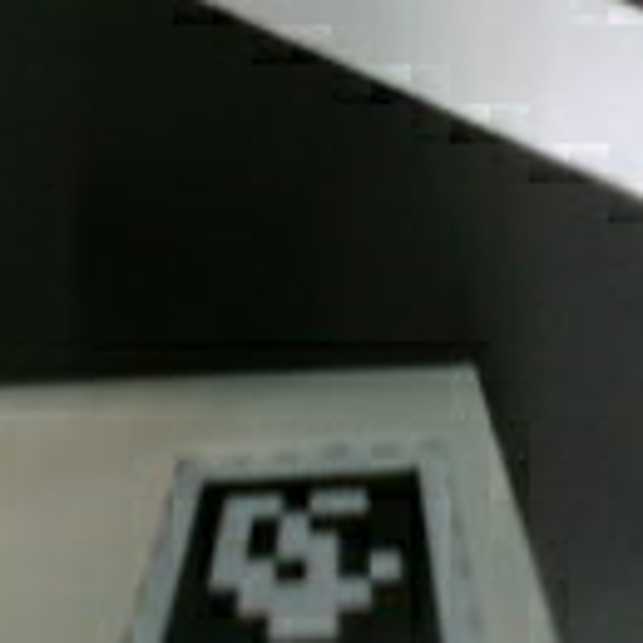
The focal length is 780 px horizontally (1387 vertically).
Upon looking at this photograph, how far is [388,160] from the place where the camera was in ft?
0.279

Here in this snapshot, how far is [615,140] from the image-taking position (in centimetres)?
8.4

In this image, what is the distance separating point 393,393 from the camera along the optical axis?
0.283ft

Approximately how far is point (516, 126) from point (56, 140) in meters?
0.049

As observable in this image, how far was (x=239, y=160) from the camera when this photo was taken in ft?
0.280

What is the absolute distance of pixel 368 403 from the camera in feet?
0.278

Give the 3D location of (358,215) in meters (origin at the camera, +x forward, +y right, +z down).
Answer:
(0.086, 0.004, -0.007)

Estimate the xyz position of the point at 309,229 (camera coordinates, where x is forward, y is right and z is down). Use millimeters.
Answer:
(86, -1, -6)

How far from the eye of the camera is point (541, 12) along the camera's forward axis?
8.2 cm

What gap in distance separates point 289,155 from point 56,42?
2.5 cm

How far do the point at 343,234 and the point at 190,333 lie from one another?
0.060ft

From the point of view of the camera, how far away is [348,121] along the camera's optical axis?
0.084 m

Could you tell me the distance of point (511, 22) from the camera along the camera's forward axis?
0.082 metres

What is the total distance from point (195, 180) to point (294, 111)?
12 mm

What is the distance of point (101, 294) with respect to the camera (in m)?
0.088

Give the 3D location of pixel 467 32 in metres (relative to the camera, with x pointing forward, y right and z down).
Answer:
(0.082, 0.016, -0.017)

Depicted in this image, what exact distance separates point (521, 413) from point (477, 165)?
0.68 inches
